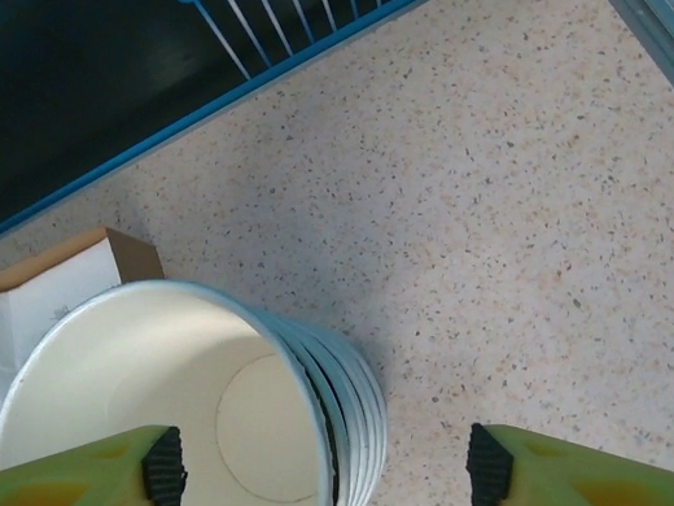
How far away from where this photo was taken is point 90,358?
146mm

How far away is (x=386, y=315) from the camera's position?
318mm

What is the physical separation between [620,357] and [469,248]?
0.336 feet

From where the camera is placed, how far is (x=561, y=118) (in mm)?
322

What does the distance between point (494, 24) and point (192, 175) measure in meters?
0.234

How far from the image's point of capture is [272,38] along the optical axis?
360 millimetres

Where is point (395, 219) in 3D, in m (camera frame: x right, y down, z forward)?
(0.038, -0.021, 0.330)

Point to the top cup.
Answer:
(148, 387)

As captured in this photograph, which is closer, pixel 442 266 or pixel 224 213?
pixel 442 266

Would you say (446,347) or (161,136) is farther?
(161,136)

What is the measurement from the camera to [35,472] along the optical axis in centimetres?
7.0

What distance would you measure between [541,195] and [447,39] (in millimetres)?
125

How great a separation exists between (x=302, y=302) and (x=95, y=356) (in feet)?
0.625

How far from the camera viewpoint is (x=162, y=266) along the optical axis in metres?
0.357

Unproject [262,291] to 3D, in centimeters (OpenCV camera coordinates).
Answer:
(-5.0, 2.6, 33.8)

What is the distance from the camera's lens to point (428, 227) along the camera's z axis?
32.4cm

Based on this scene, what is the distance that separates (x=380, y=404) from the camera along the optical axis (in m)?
0.297

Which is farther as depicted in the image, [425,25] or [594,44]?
[425,25]
